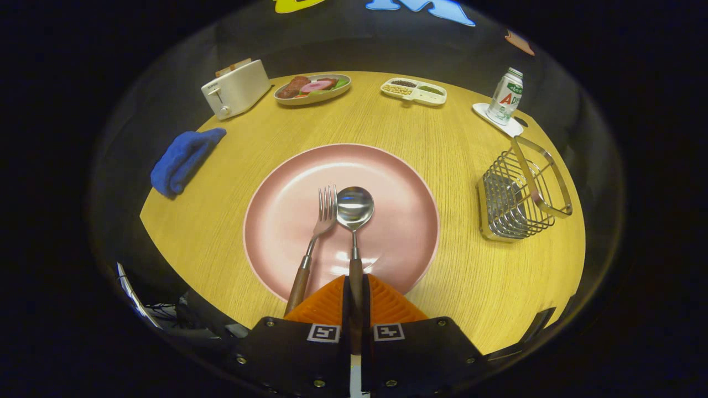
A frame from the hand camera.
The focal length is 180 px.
how far the round pink plate located at (398, 188) from the pale wood-grain worktop located at (470, 276)
Report lengths in cm. Return JSON. -> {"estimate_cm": 14.0}
The spoon located at (355, 221) and the point at (426, 166): how much farther off is the second one (cm)? Return JSON. -> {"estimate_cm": 5.2}
Depth estimate for the point at (373, 117), please. Report lengths in cm. Return JSON. -> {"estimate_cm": 28.9}
Is the matching fork located at (315, 237) more remote from the camera than the round pink plate located at (398, 188)? Return JSON. -> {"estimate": false}
Along the viewing direction, how far away is the point at (309, 287) (cm)? Return JSON. -> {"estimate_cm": 14.7}
What's the distance to the pale wood-grain worktop located at (470, 276) from the camera position (cm)? Return JSON. -> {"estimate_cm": 14.5}
Based on this photo, what's the distance between the spoon located at (355, 221) and the matching fork located at (315, 237) (cm)? Return JSON. -> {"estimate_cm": 4.4}
what depth is the point at (507, 234) at
Report lengths in cm. Return JSON. -> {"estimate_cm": 13.6}
